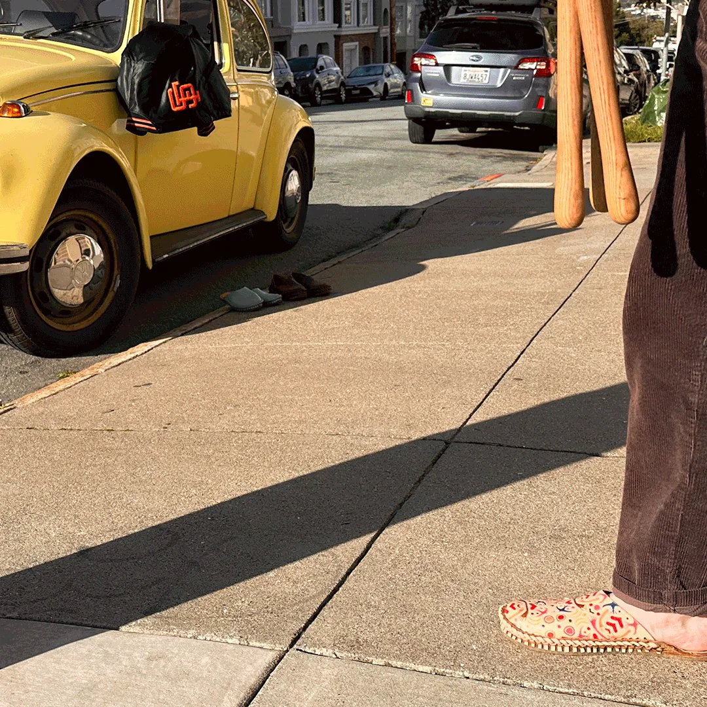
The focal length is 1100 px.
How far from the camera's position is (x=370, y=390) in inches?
188

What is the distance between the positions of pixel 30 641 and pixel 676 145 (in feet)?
6.33

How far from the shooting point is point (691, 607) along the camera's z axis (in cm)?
250

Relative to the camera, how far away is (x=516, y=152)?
15789 millimetres

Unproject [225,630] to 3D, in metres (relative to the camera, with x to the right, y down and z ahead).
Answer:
(-0.32, 0.70, 2.79)

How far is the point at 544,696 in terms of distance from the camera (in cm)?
246

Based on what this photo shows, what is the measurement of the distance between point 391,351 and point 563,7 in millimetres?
3697

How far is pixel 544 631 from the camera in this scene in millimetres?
2648

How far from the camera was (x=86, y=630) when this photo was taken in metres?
2.81

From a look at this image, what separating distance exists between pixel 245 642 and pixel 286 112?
6045 mm

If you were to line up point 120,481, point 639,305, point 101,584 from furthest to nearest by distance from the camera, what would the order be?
point 120,481, point 101,584, point 639,305

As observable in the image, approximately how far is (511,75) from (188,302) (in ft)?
30.3

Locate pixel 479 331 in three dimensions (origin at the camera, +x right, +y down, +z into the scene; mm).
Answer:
(653, -114, 5719)

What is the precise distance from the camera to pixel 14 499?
146 inches

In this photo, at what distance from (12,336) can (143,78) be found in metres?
1.58

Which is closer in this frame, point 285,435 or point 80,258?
point 285,435

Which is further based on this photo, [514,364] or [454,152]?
[454,152]

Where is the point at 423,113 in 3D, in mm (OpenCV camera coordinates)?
(987, -3396, 15617)

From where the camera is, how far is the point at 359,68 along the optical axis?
1761 inches

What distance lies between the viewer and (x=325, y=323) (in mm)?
6062

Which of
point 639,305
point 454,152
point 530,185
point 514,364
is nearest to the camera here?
point 639,305

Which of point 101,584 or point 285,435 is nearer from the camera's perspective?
point 101,584

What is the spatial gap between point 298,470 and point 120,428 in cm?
95
